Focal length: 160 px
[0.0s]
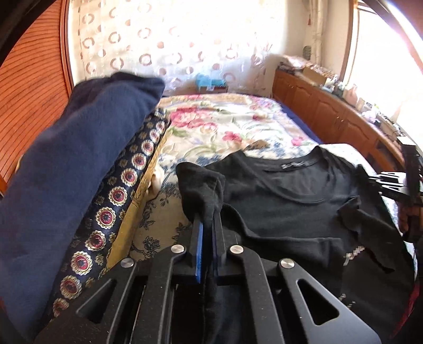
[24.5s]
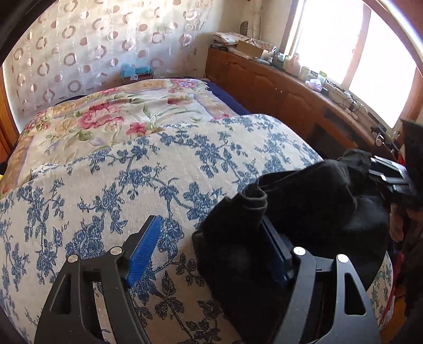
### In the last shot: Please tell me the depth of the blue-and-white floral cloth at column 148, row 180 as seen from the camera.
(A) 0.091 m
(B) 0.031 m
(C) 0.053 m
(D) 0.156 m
(D)

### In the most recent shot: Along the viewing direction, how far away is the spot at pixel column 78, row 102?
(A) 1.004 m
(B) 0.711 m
(B)

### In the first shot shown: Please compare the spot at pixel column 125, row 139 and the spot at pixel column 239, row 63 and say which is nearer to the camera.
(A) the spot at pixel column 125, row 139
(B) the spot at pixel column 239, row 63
(A)

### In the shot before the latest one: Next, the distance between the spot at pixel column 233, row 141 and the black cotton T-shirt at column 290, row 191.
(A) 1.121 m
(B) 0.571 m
(B)

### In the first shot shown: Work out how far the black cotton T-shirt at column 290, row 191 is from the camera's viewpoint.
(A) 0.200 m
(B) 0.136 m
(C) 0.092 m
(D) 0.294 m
(A)

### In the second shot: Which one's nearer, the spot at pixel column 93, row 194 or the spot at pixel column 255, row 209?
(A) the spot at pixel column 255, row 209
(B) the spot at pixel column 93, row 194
(A)

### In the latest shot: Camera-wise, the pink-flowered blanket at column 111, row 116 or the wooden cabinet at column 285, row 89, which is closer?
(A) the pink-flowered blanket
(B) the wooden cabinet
(A)

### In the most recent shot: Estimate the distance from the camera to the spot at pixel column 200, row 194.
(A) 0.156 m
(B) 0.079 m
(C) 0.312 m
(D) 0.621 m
(A)

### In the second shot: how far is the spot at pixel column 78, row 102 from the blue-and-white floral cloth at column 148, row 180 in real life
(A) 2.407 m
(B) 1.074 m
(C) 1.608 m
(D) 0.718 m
(B)

